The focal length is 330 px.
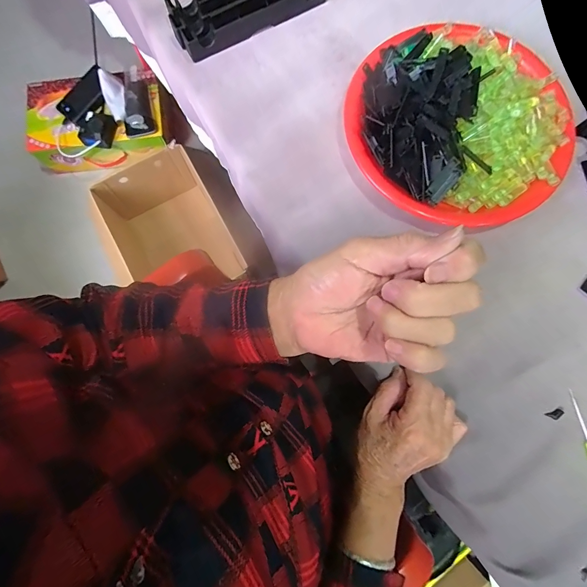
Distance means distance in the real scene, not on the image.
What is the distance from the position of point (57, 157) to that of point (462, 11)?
0.97 meters

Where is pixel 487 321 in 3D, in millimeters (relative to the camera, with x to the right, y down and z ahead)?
(211, 31, 365)

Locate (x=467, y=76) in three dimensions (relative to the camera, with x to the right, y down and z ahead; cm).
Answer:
(19.2, -24.0, 37.2)

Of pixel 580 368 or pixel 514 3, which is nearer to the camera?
pixel 580 368

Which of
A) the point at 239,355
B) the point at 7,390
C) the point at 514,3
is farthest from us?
the point at 514,3

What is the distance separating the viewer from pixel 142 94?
0.94 meters

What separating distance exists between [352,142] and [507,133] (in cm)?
17.1

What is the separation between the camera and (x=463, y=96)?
365 mm

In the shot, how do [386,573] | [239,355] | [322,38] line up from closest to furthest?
[239,355] → [386,573] → [322,38]

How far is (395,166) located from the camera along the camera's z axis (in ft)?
1.23

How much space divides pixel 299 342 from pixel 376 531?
0.718 ft

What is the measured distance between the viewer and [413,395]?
310 millimetres

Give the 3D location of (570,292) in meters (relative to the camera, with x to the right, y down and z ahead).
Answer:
(0.308, -0.001, 0.375)

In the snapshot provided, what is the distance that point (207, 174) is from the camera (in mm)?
892

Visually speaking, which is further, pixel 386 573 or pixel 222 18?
pixel 222 18

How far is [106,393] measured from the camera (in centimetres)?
23.5

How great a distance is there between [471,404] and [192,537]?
0.29 meters

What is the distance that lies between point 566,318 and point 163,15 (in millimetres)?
617

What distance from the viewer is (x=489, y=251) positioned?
38.5cm

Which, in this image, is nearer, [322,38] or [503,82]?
[503,82]

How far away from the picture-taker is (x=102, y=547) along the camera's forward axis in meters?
0.15

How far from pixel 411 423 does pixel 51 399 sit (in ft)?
0.91

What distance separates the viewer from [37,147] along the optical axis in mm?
849
